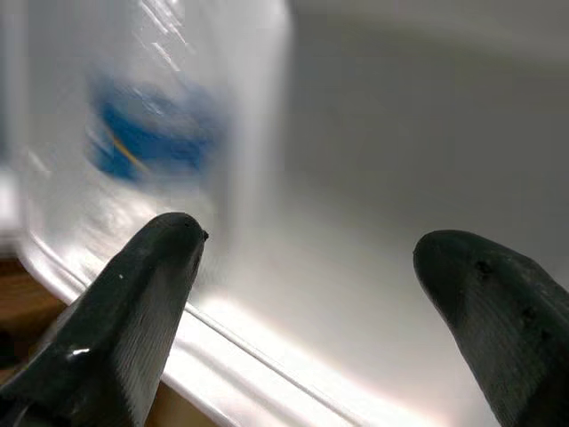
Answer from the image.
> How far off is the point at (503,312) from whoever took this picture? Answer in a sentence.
The z-distance from the camera to the point at (503,312) is 2.6 inches.
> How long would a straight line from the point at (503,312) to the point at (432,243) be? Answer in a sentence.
Measured in 3D, the distance from the point at (503,312) to the point at (432,243) is 1.1 inches.
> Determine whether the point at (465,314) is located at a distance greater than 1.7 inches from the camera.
yes
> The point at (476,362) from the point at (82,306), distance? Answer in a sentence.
The Euclidean distance from the point at (476,362) to the point at (82,306) measures 3.2 inches.
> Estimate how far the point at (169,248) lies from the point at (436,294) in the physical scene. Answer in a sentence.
The point at (436,294) and the point at (169,248) sit about 2.7 inches from each other.
